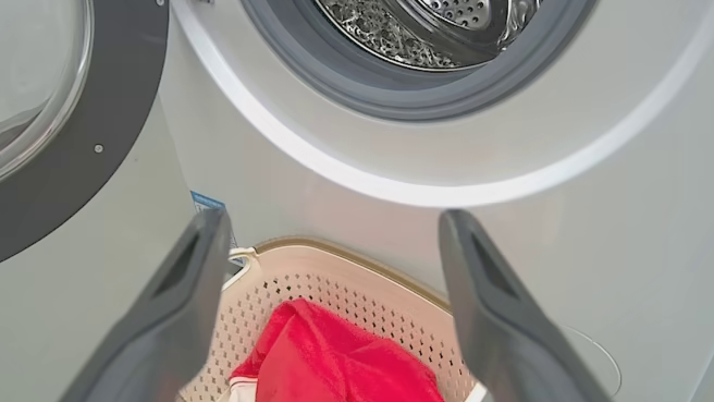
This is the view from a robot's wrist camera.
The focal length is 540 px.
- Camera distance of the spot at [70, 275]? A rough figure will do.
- 0.77 m
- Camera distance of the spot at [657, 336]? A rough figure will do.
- 0.44 m
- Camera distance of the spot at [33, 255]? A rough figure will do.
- 0.80 m
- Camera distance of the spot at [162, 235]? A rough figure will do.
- 0.83 m
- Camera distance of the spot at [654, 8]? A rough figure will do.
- 0.34 m
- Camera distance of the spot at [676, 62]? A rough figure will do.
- 0.34 m
